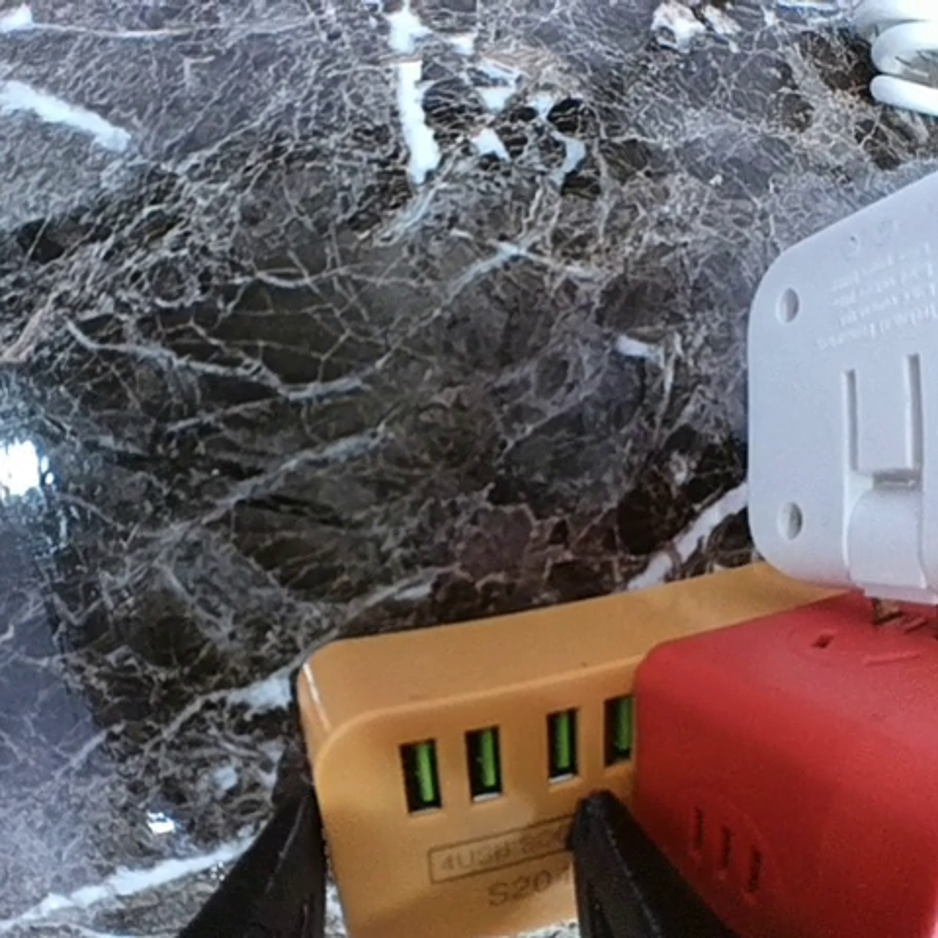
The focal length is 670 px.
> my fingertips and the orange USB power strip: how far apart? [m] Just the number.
0.018
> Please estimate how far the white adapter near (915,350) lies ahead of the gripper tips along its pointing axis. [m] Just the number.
0.010
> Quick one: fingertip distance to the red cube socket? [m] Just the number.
0.060
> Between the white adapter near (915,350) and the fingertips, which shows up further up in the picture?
the white adapter near (915,350)
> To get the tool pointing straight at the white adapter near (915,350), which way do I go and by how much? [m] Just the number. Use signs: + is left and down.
-0.060, -0.072
